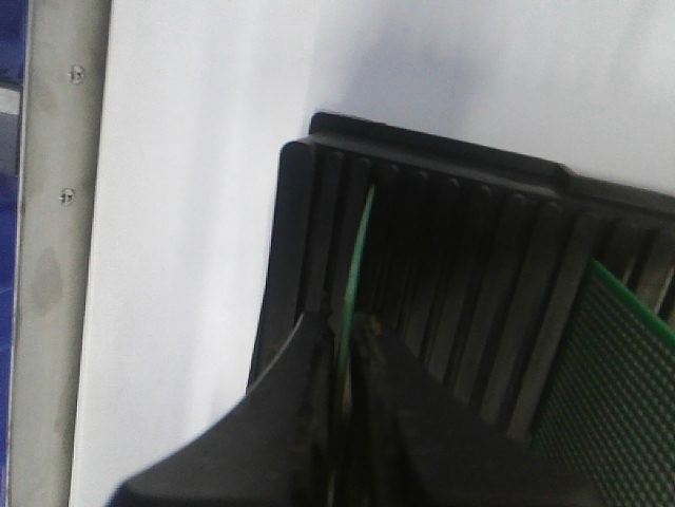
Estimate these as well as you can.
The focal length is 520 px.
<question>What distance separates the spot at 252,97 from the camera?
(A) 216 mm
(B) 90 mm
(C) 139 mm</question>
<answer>A</answer>
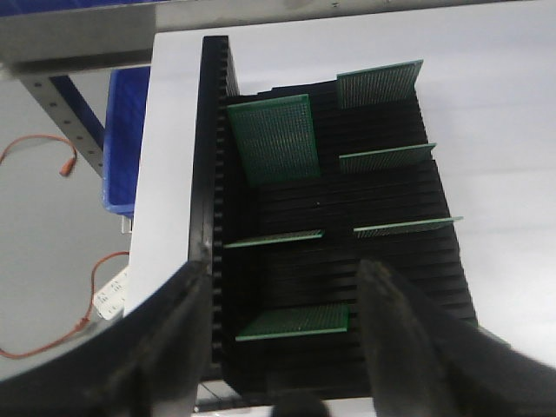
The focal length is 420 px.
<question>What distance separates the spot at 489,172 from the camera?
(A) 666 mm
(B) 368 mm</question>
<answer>B</answer>
